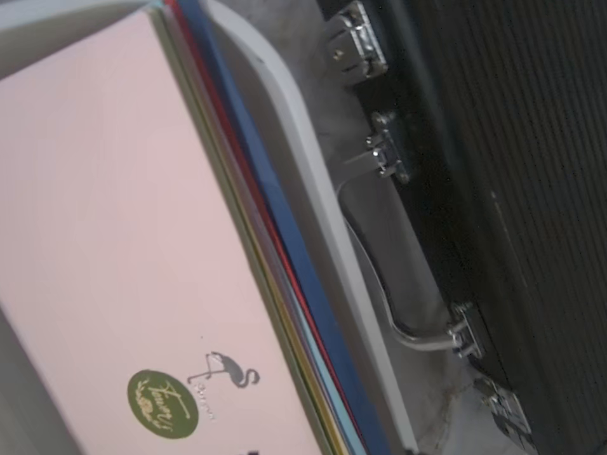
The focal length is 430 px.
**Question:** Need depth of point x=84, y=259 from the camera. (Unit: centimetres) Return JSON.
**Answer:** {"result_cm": 14.8}

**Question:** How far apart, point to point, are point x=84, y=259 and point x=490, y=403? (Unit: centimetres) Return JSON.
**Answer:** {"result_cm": 22.9}

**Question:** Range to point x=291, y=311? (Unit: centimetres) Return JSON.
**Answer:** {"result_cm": 14.7}

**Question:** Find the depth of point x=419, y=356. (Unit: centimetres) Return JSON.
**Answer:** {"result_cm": 25.4}

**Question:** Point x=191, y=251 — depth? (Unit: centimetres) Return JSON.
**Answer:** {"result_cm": 13.7}

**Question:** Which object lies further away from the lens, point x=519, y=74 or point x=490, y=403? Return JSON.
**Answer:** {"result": "point x=490, y=403"}

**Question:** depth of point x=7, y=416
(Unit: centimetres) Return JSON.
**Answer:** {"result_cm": 19.3}

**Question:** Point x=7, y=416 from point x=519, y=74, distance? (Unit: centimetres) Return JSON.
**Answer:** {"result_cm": 25.7}

